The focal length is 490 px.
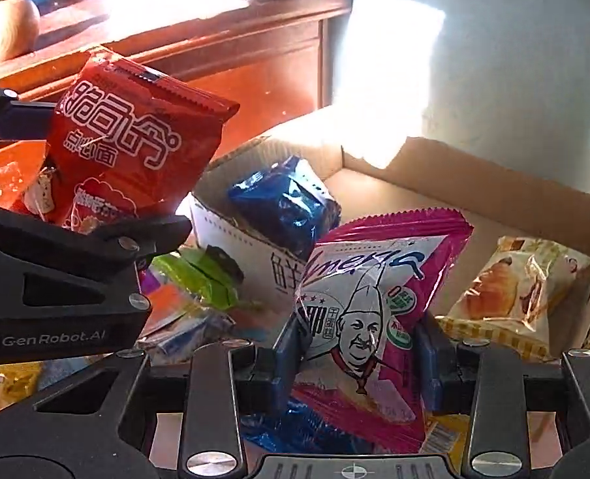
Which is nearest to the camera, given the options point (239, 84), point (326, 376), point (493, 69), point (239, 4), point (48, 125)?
point (326, 376)

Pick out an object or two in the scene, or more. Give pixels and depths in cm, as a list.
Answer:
- pink snack bag (374, 308): 12.0 cm
- wooden cabinet (224, 47): 42.5 cm
- yellow bread pack (518, 295): 28.5 cm
- blue pack (290, 203): 34.9 cm
- grey sofa (485, 47): 36.1 cm

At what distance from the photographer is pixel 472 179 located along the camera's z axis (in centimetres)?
39.8

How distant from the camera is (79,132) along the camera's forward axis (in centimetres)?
18.3

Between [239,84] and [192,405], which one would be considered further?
[239,84]

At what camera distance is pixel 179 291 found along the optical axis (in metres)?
0.324

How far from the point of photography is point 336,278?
129 mm

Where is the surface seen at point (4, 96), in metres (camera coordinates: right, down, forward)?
(-0.126, -0.057, 0.175)

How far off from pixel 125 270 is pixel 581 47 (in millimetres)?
339

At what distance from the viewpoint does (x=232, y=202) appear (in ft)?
1.148

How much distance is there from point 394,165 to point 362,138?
4.2 centimetres

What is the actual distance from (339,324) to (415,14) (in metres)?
0.377

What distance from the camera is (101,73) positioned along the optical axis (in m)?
0.187

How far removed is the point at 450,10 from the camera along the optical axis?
0.374 metres

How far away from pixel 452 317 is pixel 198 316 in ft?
0.534

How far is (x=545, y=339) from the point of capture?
0.813 ft

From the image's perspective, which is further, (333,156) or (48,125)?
(333,156)

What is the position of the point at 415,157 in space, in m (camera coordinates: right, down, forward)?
(0.109, -0.074, 0.428)
